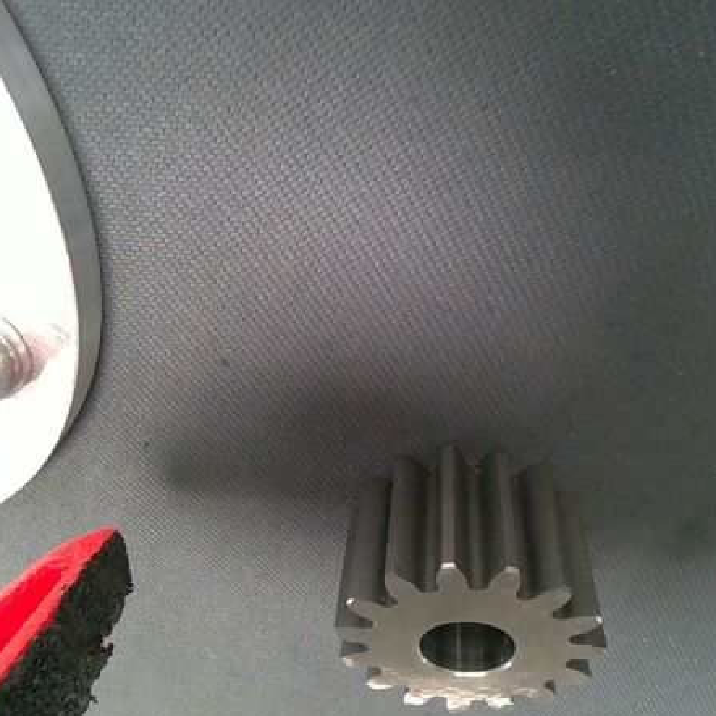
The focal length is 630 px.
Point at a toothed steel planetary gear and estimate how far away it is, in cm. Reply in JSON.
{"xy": [471, 602], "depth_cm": 8.8}
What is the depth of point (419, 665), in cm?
9.9
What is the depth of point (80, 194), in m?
0.080
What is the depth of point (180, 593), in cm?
13.4
